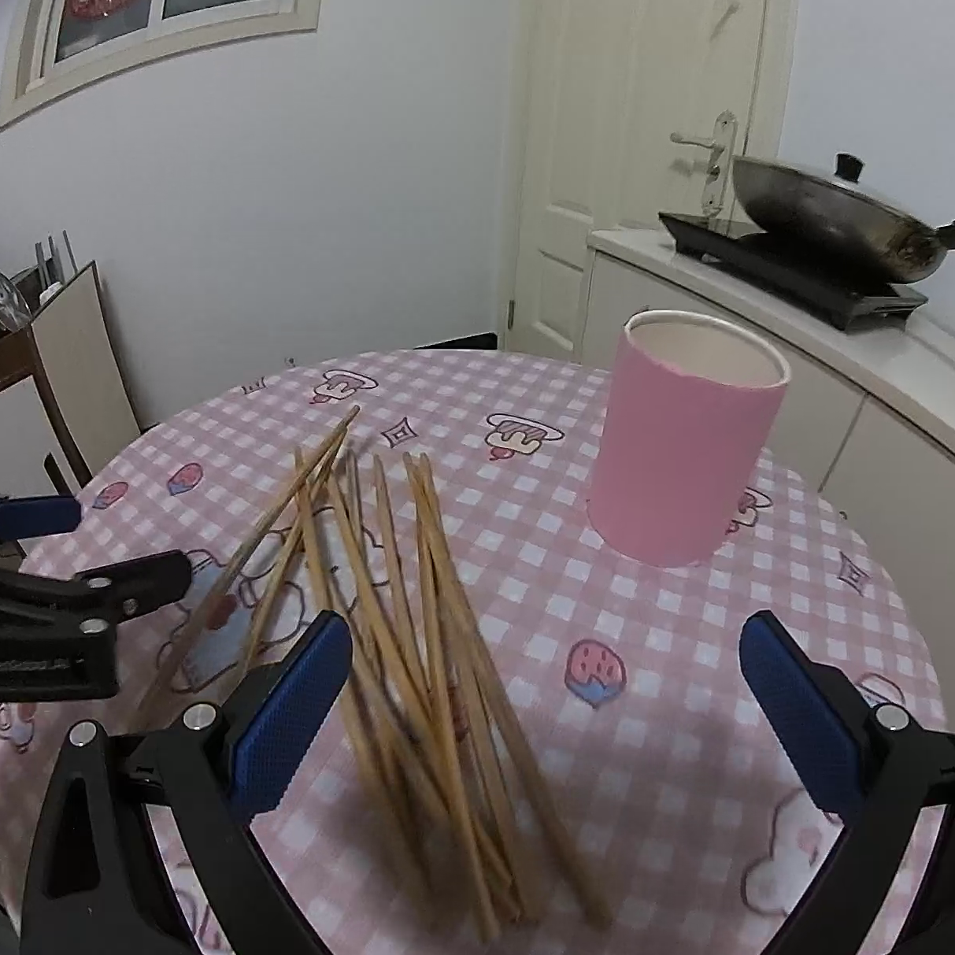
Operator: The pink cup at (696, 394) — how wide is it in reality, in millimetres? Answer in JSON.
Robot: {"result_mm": 74}
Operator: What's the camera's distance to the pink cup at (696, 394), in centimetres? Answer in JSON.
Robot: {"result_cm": 18.2}
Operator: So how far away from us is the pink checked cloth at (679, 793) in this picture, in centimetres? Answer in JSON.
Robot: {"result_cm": 15.4}
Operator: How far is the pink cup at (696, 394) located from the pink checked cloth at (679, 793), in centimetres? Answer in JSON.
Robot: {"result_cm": 15.6}
